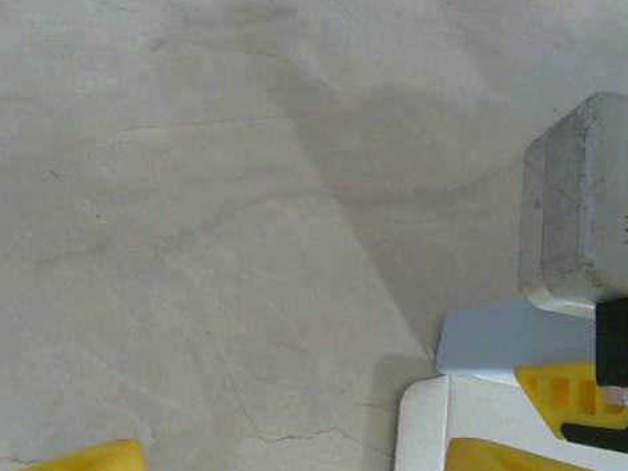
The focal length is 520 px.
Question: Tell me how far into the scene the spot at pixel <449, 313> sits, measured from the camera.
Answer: About 27.6 cm

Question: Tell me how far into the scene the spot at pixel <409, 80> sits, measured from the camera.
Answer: About 32.4 cm

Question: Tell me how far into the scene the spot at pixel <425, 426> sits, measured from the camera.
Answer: About 25.4 cm

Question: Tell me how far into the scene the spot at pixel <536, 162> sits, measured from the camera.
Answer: About 12.6 cm

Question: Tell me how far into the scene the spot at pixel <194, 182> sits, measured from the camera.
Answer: About 25.6 cm

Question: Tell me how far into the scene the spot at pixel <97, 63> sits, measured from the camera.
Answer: About 26.0 cm

